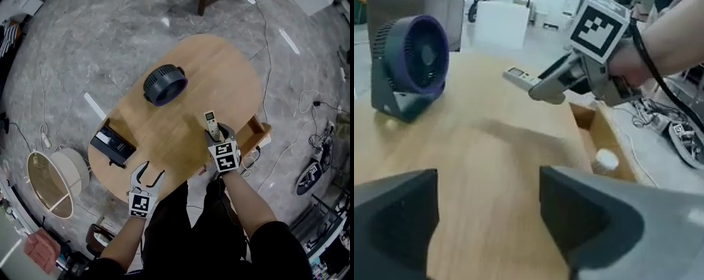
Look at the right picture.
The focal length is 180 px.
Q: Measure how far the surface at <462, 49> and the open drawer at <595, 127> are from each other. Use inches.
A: 73.9
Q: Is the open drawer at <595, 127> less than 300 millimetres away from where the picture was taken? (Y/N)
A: N
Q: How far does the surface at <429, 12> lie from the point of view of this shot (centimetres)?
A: 75.7
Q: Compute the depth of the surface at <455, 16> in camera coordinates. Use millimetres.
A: 1170
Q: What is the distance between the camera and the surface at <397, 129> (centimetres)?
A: 27.6
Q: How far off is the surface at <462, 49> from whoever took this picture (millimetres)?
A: 1852
